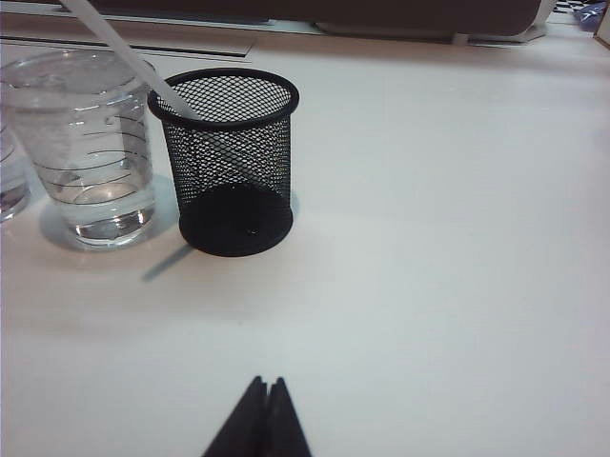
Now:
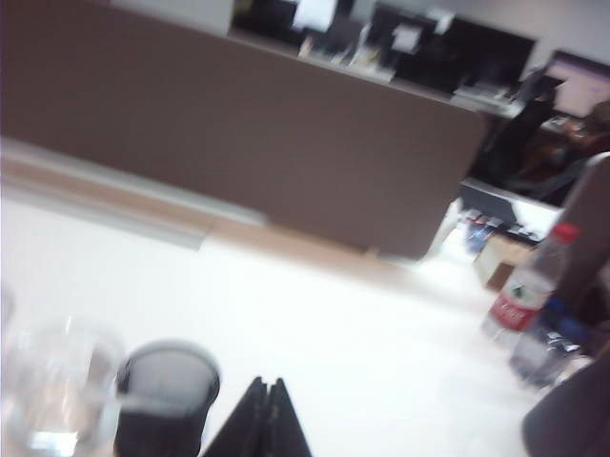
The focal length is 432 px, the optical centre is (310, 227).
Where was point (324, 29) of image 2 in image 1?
out of view
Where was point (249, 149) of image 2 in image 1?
out of view
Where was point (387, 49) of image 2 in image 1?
out of view
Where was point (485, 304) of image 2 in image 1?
out of view
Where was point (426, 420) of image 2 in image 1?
[591, 168]
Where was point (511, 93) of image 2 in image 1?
out of view
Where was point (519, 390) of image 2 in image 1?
out of view
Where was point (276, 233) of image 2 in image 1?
[335, 40]
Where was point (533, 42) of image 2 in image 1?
out of view
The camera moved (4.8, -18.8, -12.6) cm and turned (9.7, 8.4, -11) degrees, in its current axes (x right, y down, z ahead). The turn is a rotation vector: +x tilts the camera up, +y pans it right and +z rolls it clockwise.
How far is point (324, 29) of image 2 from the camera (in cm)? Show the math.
In image 1: out of view, so can't triangulate
Depth ≈ 383.0 cm
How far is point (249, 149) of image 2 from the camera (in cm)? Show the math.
In image 1: out of view, so can't triangulate
Depth ≈ 79.3 cm
